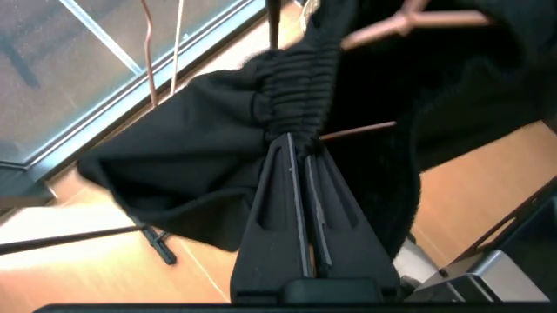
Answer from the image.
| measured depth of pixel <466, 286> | 40 cm |
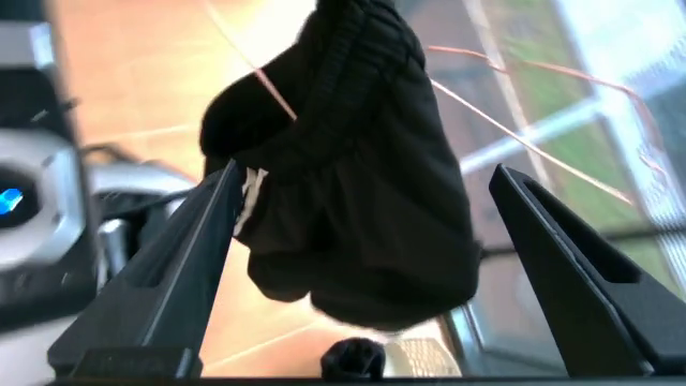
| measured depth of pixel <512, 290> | 141 cm |
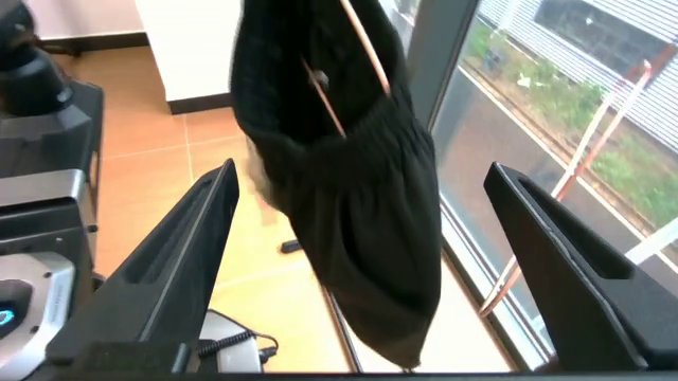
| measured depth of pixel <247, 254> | 135 cm |
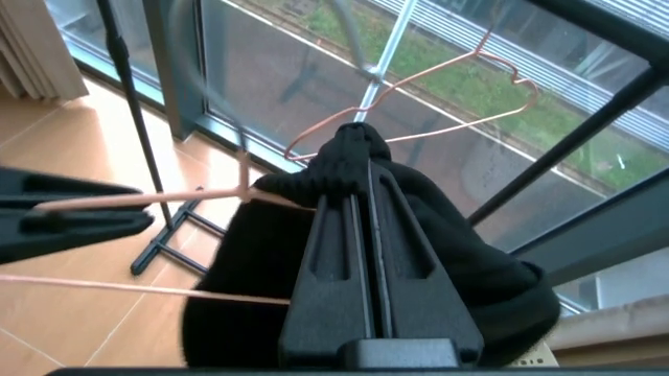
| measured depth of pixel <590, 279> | 114 cm |
